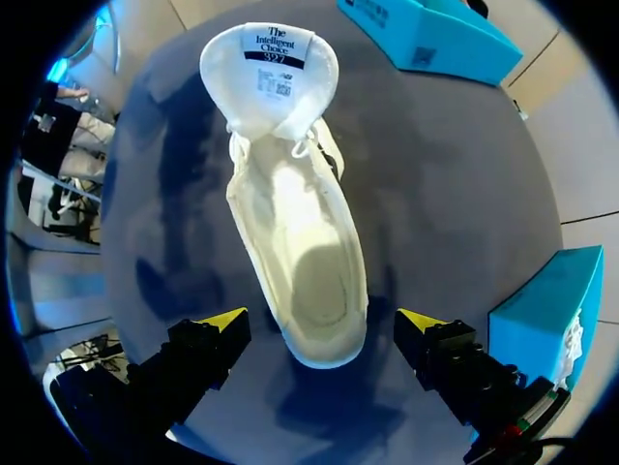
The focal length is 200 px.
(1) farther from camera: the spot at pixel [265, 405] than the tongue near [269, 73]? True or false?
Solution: true
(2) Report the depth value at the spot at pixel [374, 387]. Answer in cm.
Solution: 20.2 cm, roughly.
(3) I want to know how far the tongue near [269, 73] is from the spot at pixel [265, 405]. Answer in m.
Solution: ~0.348 m
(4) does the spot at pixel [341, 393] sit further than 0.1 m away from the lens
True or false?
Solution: true
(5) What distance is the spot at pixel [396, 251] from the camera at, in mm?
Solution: About 216 mm from the camera.
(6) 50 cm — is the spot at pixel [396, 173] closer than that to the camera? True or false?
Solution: true
